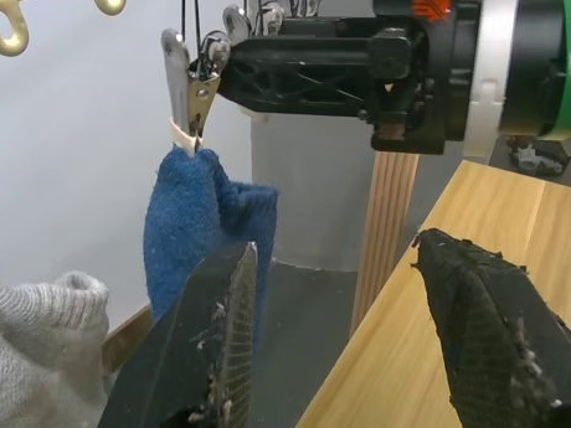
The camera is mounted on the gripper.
### What is the depth value of the spot at (566, 57), in millimetres?
approx. 143 millimeters

### The spot at (232, 199) — depth, in millimetres?
approx. 199 millimeters

### Tell me the distance from the viewpoint to the spot at (221, 330). Answer in millimetres.
approx. 67 millimeters

